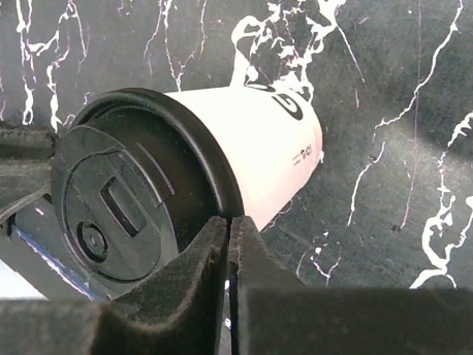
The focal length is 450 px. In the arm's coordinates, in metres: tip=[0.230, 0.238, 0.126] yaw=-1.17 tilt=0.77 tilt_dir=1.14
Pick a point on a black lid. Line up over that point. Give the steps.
Black lid: at (145, 182)
Where the gripper would land: (266, 199)
Gap right in the picture ≈ -0.022 m
Gap up in the picture ≈ 0.015 m
Picture right, in the arm's axes = (cos(yaw), sin(yaw)) = (cos(-1.17), sin(-1.17)) = (0.390, -0.921)
Picture up, in the arm's axes = (-sin(yaw), cos(yaw)) = (0.921, 0.390)
Move = gap right × picture right + gap up × picture up = -0.022 × (0.390, -0.921) + 0.015 × (0.921, 0.390) = (0.005, 0.026) m
Target = tip + move = (0.230, 0.238) + (0.005, 0.026) = (0.235, 0.264) m
Length of the move = √(0.005² + 0.026²) = 0.026 m
Lined up already (within 0.02 m)? 0.026 ≥ 0.02, so no
